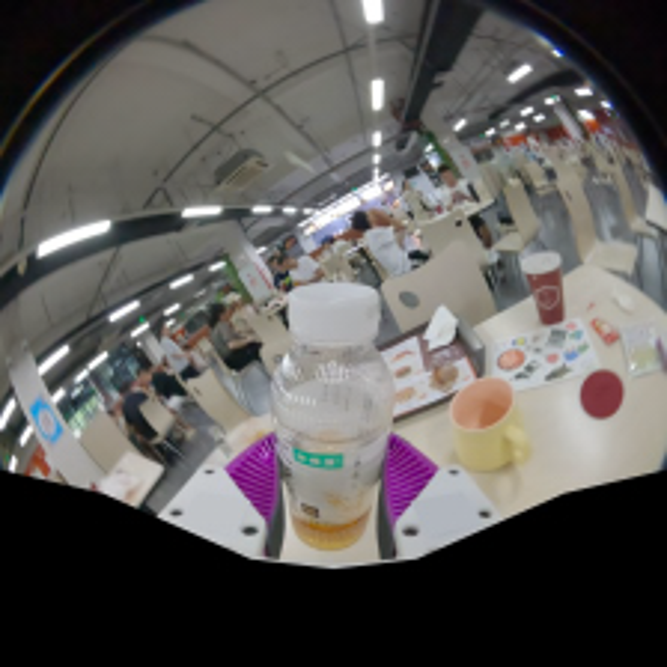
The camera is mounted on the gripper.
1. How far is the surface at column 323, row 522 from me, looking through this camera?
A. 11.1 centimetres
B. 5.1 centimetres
A
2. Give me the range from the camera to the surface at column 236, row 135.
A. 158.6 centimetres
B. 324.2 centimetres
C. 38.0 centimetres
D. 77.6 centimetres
B
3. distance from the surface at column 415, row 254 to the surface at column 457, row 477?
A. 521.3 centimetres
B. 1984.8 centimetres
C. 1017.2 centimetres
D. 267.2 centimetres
D
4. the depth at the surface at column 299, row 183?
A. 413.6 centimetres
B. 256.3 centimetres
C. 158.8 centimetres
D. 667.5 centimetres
D
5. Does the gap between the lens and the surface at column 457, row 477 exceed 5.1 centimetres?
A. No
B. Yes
B
